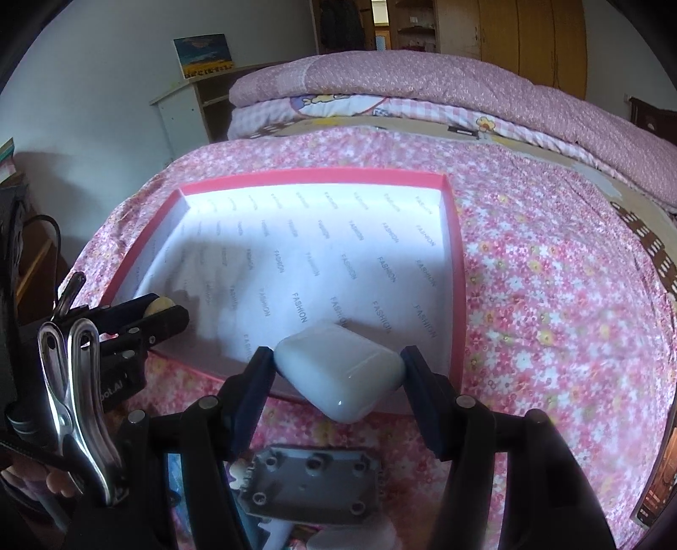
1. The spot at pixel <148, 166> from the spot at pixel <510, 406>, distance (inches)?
67.2 inches
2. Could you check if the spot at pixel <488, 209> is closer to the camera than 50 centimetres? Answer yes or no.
Yes
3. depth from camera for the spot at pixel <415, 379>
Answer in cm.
9.2 centimetres
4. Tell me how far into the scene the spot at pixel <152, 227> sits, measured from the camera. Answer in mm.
217 millimetres
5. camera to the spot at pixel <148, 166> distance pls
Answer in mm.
1082 millimetres
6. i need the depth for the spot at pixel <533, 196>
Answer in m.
0.253 metres
